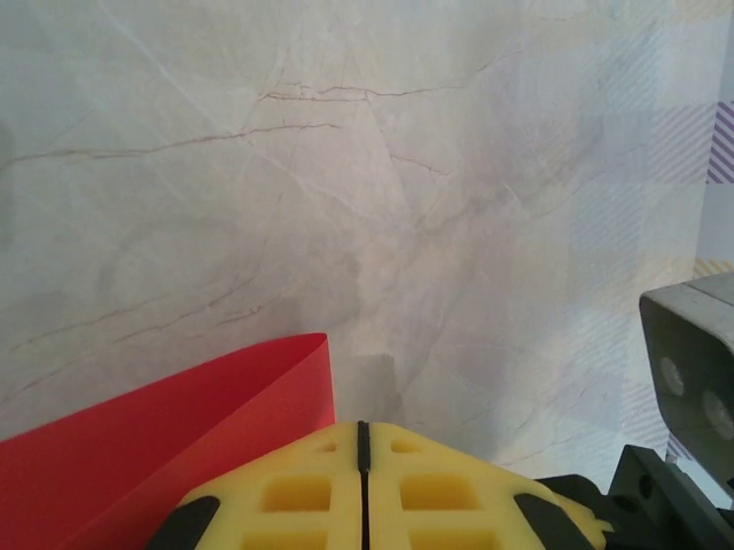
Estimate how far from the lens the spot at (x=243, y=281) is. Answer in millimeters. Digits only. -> 95
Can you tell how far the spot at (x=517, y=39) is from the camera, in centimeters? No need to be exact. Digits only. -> 16
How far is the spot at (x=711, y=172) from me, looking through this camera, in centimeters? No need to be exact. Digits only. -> 46
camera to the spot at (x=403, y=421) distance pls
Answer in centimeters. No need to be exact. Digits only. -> 14
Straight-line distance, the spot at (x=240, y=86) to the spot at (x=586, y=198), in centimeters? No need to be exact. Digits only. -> 20
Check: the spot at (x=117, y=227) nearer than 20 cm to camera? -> Yes.
